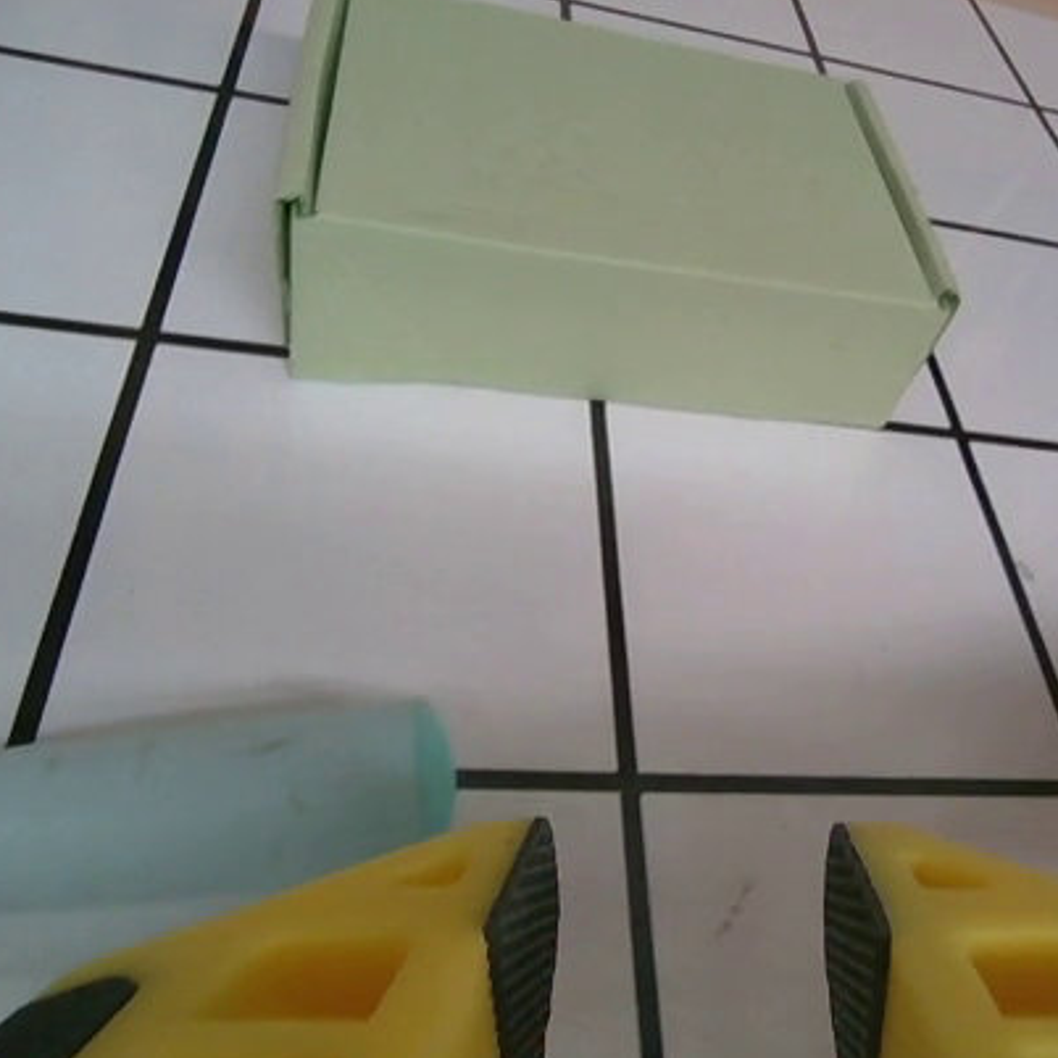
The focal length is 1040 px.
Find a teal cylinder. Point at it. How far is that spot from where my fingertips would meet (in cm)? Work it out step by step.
Where the fingertips would meet: at (692, 869), depth ≈ 9.4 cm
Teal cylinder: at (130, 801), depth ≈ 16.0 cm
Ahead = object depth - fingertip depth = 16.0 - 9.4 = 6.6 cm
Right of the fingertips ≈ -8.6 cm
Down from the fingertips ≈ 1.4 cm
Distance = sqrt(ahead^2 + right^2 + down^2) = sqrt(6.6^2 + (-8.6)^2 + 1.4^2) = 10.9 cm
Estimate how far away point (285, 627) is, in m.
0.189
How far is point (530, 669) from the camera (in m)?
0.198
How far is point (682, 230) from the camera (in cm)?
23.5
